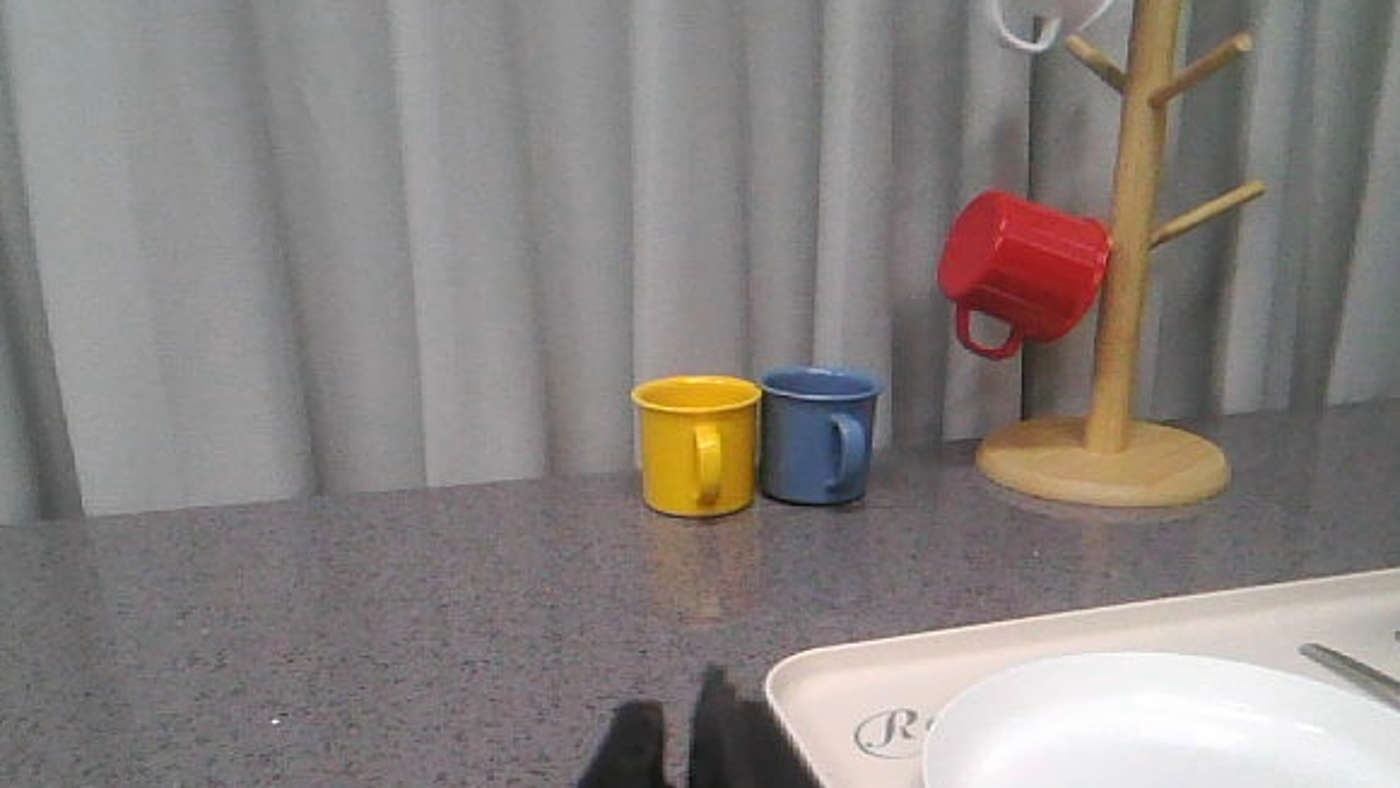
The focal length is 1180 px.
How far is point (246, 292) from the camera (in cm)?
68.8
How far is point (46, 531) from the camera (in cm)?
69.7
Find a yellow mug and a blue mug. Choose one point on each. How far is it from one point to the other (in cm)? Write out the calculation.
Yellow mug: at (700, 418), depth ~ 66.5 cm
Blue mug: at (818, 410), depth ~ 68.5 cm
Difference across the image ~ 6.9 cm
Depth difference = 68.5 - 66.5 = 2.0 cm
Total distance = sqrt(difference across the image**2 + depth difference**2) = sqrt(6.9**2 + 2.0**2) = 7.2 cm
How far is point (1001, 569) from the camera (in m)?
0.615
